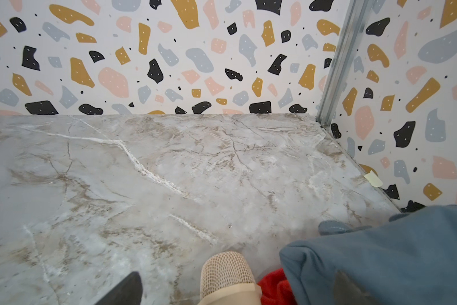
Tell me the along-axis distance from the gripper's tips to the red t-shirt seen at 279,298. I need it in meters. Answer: 0.029 meters.
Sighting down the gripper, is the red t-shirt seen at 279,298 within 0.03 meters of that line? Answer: No.
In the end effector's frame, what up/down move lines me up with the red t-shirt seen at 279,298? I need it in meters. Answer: Down: 0.061 meters.
